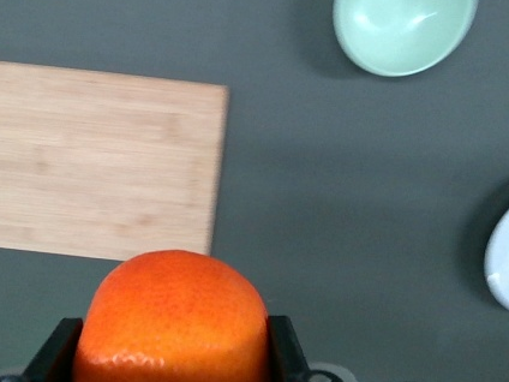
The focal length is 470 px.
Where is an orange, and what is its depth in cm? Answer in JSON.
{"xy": [171, 351], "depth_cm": 12.6}
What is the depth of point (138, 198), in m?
0.580
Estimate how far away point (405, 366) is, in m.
0.682
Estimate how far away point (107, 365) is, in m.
0.126
